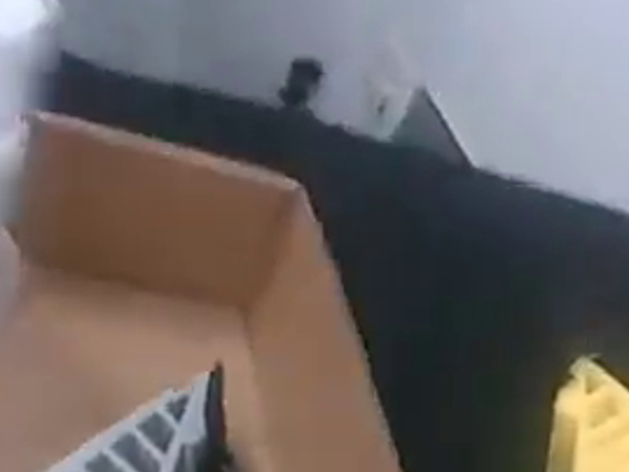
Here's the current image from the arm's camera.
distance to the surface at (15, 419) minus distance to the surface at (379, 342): -4.1 in
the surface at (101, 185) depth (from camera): 12.8 in
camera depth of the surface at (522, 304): 18.4 in
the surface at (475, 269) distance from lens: 18.7 in
